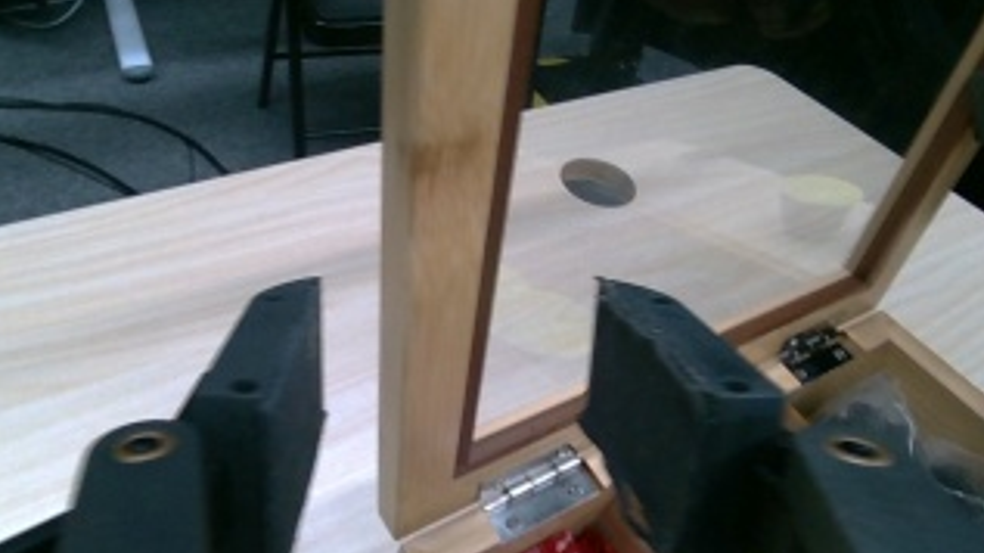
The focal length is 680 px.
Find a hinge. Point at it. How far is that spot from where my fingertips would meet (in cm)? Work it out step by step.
Where the fingertips would meet: pixel (461, 346), depth ≈ 11.4 cm
Hinge: pixel (550, 483), depth ≈ 20.8 cm
Forward = object depth − fingertip depth = 20.8 − 11.4 = 9.4 cm
Right of the fingertips ≈ 3.6 cm
Down from the fingertips ≈ 4.9 cm
Straight-line distance = √(forward² + right² + down²) = √(9.4² + 3.6² + 4.9²) = 11.2 cm
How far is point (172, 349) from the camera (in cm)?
31.5
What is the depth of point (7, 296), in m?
0.33
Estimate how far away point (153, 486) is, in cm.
6.3
